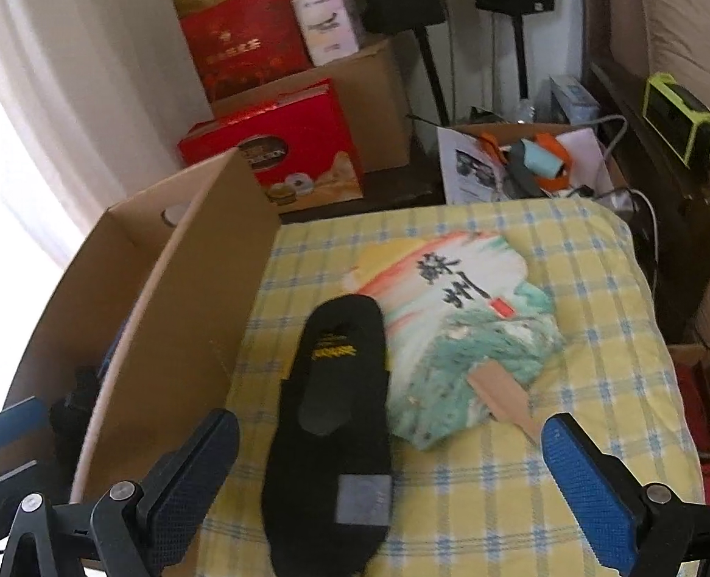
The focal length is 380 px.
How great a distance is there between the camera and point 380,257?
357 mm

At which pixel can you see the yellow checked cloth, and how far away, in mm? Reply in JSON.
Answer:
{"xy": [498, 539], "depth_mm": 176}

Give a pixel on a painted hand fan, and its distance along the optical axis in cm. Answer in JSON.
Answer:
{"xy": [462, 320], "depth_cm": 27.8}

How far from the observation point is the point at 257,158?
2.243 ft

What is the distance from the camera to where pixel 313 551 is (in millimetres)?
196

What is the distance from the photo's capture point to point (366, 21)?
2.269 feet

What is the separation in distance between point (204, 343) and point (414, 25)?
2.385 ft

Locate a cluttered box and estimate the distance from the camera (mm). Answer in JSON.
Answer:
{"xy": [523, 161], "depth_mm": 632}

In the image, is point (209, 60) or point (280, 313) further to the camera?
point (209, 60)

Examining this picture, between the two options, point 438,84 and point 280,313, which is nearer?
point 280,313

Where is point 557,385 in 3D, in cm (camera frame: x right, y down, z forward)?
(14.1, 6.8, 22.8)

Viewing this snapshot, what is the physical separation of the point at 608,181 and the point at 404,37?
2.040ft

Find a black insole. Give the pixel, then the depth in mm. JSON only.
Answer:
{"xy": [335, 437], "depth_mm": 243}

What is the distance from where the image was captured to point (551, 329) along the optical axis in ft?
0.805

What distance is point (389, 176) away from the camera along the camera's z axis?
77.9 centimetres

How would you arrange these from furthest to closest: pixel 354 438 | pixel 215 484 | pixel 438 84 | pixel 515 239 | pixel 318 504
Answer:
pixel 438 84, pixel 515 239, pixel 354 438, pixel 318 504, pixel 215 484

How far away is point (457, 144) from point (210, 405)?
642 millimetres

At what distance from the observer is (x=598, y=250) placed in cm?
28.6

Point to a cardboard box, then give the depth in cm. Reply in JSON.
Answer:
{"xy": [170, 326], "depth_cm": 25.2}

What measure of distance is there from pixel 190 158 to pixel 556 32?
999 millimetres

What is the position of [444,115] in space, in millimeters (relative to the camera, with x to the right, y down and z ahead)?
(220, -445, 866)

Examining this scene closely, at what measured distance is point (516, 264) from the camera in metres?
0.294
